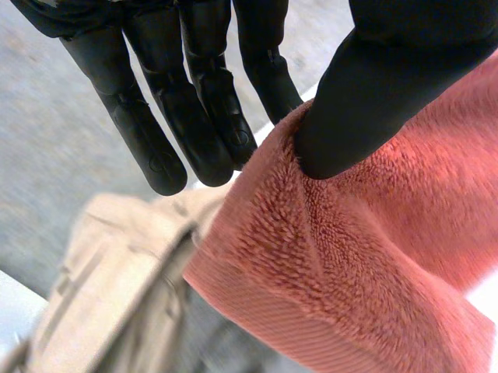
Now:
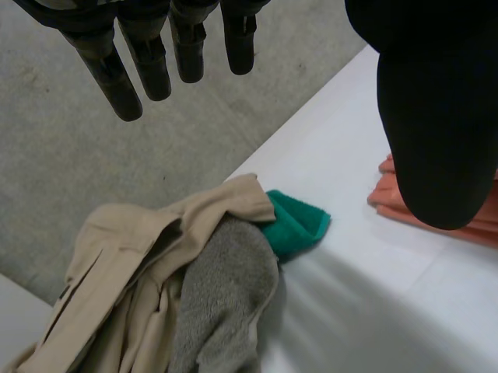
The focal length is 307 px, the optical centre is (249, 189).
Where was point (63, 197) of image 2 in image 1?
[44, 175]
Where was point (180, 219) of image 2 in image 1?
[194, 223]
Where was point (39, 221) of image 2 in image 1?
[16, 198]
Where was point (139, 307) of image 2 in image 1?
[150, 309]
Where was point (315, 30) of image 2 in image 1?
[317, 25]
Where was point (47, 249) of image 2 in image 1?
[23, 228]
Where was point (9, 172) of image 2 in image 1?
out of view
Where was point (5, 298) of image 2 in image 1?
out of view
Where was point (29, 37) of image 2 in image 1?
out of view
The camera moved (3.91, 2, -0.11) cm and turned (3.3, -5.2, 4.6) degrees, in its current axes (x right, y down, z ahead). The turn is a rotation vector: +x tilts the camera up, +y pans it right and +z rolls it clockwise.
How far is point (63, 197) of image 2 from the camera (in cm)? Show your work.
Same point in image 1: (44, 175)
Lens distortion: small
With the camera's turn undone = (44, 175) rotated by (-3.3, 5.2, -4.6) degrees = (82, 207)
Parallax in x = 82 - 63 = 19 px
Pixels from centre = 82 - 249 = -167 px
Depth = (focal length * move right - pixels from centre * move ahead) / parallax = (307 * 3.91 - (-167) * (-0.11)) / 19 = (1200.37 - 18.37) / 19 = 1182 / 19 = 62.2 cm
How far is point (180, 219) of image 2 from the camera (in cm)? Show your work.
Same point in image 1: (194, 223)
Lens distortion: small
With the camera's turn undone = (194, 223) rotated by (-3.3, 5.2, -4.6) degrees = (226, 244)
Parallax in x = 226 - 180 = 46 px
Pixels from centre = 226 - 249 = -23 px
Depth = (focal length * move right - pixels from centre * move ahead) / parallax = (307 * 3.91 - (-23) * (-0.11)) / 46 = (1200.37 - 2.53) / 46 = 1197.84 / 46 = 26.0 cm
